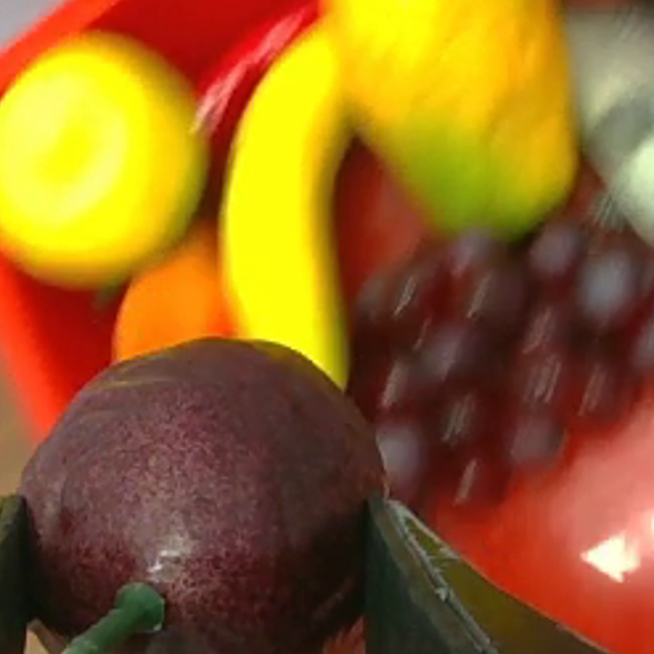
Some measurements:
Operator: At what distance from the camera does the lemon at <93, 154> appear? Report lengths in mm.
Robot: About 321 millimeters
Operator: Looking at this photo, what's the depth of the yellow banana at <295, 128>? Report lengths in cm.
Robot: About 33.7 centimeters
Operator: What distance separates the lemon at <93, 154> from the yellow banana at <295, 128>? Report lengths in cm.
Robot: About 6.7 centimeters
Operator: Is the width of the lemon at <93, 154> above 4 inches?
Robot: No
